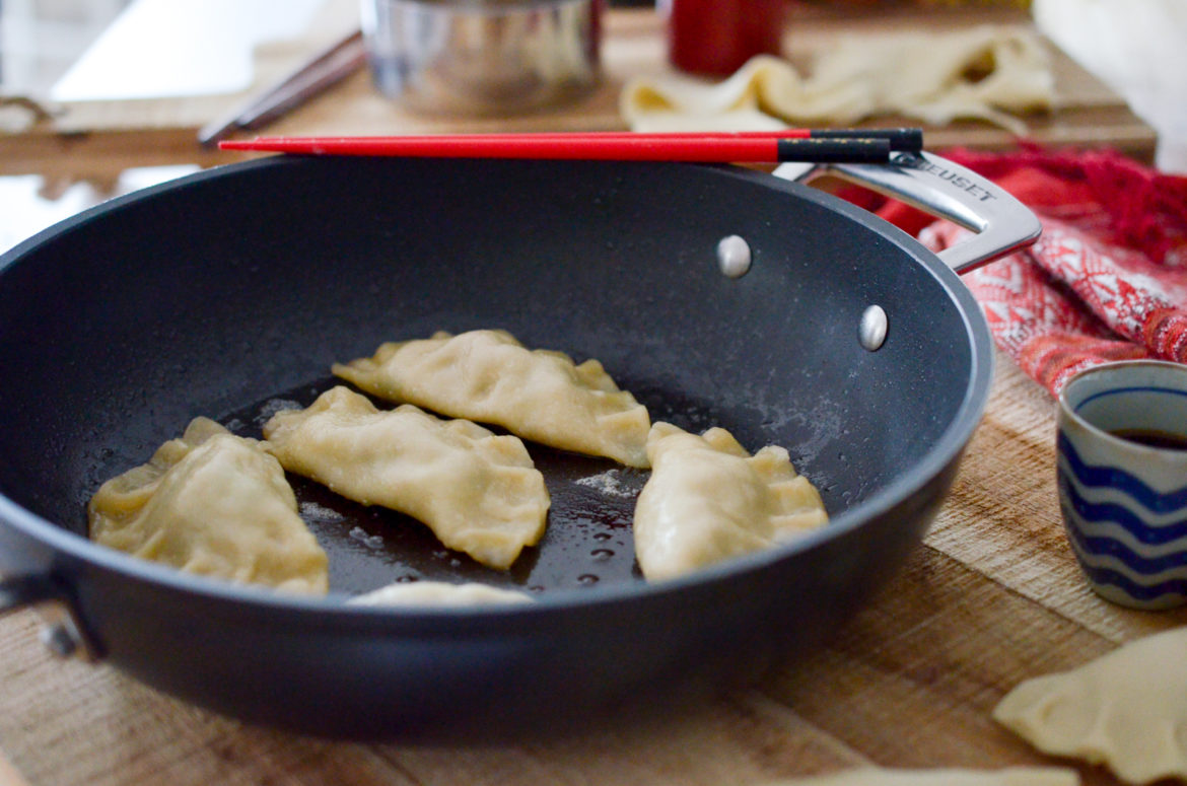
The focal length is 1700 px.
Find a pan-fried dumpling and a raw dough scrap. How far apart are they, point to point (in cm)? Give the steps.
Pan-fried dumpling: at (510, 389), depth ≈ 53.9 cm
Raw dough scrap: at (858, 87), depth ≈ 72.7 cm
Difference in the image plane ≈ 19.1 cm
Depth difference = 72.7 − 53.9 = 18.8 cm
Straight-line distance = √(difference in the image plane² + depth difference²) = √(19.1² + 18.8²) = 26.8 cm
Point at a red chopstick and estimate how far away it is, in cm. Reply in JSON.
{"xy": [595, 144], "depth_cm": 54.4}
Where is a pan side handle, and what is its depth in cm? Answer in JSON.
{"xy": [943, 202], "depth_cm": 51.3}
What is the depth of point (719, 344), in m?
0.567
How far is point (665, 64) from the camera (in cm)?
81.5
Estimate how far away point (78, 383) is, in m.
0.522
